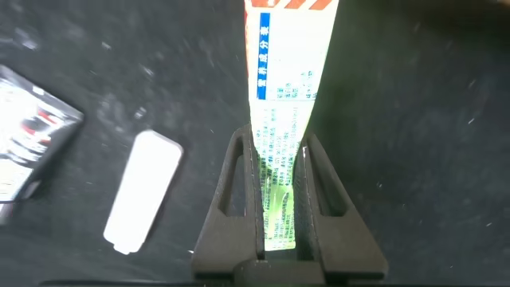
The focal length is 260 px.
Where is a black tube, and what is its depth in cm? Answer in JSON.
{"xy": [29, 147], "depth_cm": 21.1}
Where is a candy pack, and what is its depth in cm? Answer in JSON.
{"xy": [281, 119], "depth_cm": 9.8}
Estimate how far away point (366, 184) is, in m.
0.207
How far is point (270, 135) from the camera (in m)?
0.102
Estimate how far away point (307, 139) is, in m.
0.113
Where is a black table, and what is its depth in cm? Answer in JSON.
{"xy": [422, 143], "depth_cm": 19.0}
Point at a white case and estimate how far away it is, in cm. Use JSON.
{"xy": [143, 191], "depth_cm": 22.8}
